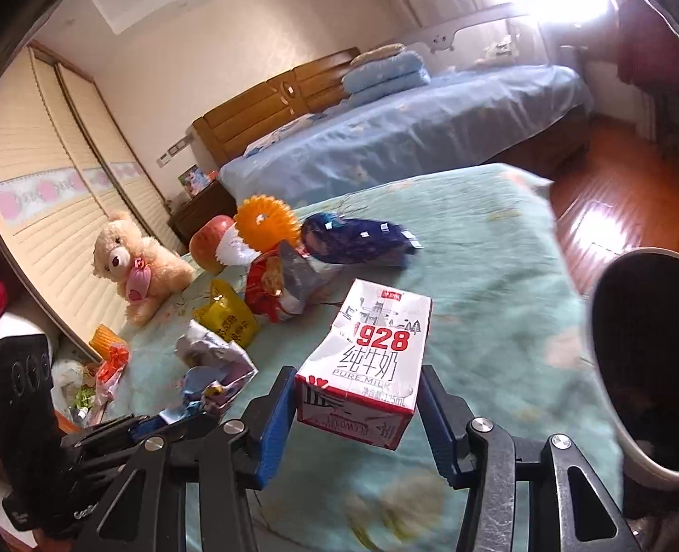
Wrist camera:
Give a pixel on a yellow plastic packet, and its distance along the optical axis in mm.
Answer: (226, 318), 243 millimetres
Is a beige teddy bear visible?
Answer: Yes.
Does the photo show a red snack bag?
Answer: Yes.
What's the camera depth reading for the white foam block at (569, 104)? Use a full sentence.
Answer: I don't see the white foam block anywhere in the frame.
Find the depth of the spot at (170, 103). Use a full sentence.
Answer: The camera is separated from the spot at (170, 103) by 1852 millimetres.
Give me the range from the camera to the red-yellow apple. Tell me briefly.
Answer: The camera depth at the red-yellow apple is 403 millimetres.
